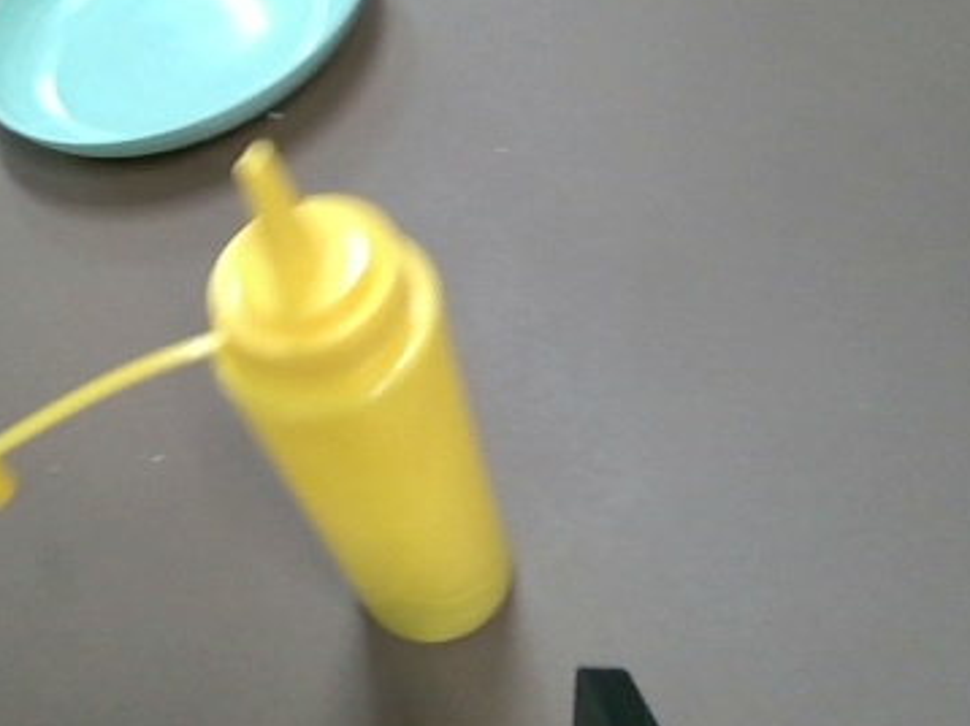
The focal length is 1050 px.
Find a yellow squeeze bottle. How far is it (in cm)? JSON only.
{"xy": [334, 364], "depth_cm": 19.6}
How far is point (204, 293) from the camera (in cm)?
40.9
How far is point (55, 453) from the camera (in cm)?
38.2
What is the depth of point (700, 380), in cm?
33.3
